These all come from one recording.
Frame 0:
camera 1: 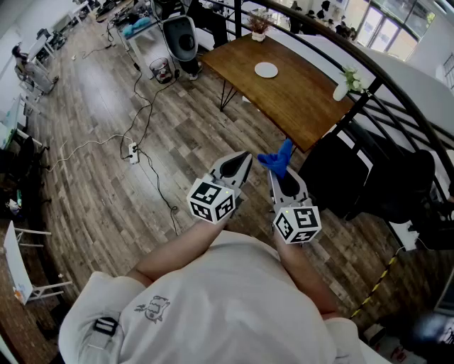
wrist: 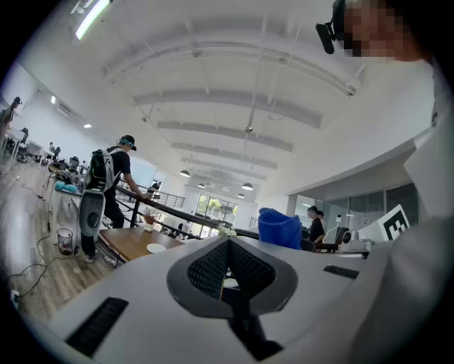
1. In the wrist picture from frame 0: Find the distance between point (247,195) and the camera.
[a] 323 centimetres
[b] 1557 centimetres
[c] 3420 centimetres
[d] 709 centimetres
d
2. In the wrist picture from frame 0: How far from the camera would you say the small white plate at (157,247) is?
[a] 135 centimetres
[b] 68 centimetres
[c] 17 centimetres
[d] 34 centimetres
b
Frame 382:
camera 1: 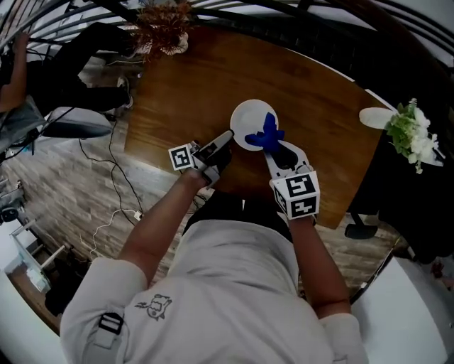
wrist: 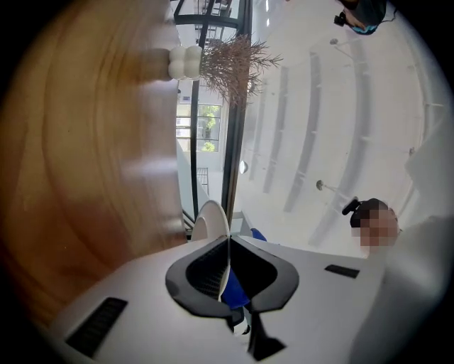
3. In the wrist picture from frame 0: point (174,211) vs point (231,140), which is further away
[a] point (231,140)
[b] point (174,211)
a
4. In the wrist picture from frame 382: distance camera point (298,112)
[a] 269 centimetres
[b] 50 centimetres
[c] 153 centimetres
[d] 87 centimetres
a
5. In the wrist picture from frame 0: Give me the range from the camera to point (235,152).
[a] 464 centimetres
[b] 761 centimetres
a
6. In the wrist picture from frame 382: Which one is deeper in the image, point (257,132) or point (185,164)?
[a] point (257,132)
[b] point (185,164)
a
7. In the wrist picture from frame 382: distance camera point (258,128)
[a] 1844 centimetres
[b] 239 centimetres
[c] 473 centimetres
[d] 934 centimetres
c
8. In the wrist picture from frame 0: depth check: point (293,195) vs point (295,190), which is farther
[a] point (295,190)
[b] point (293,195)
b
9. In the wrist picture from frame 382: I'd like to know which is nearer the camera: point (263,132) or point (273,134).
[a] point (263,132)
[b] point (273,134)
b
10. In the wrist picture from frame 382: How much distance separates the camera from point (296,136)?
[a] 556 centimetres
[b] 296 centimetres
b
